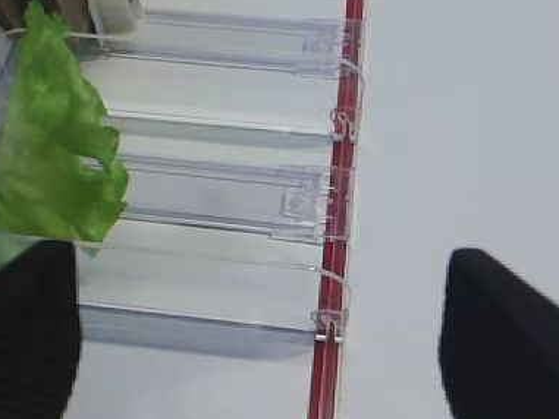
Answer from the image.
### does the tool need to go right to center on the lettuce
No

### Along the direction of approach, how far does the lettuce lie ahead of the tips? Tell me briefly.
Looks like 15.6 cm.

